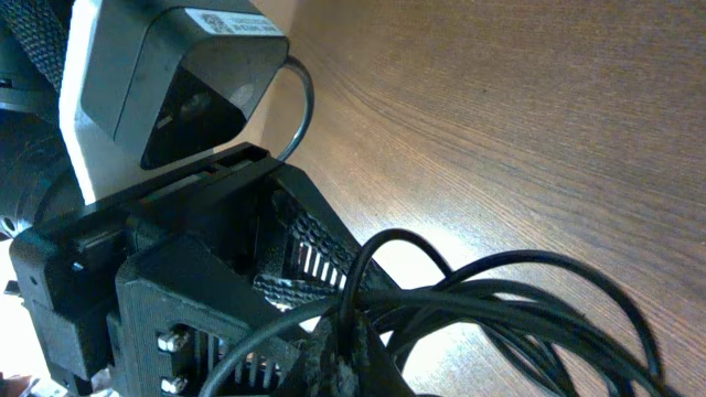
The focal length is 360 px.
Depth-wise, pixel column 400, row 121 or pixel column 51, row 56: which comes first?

Pixel column 51, row 56

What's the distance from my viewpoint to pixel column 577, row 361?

0.204 m

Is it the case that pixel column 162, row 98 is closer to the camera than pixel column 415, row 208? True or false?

True

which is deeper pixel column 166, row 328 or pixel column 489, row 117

Pixel column 489, row 117

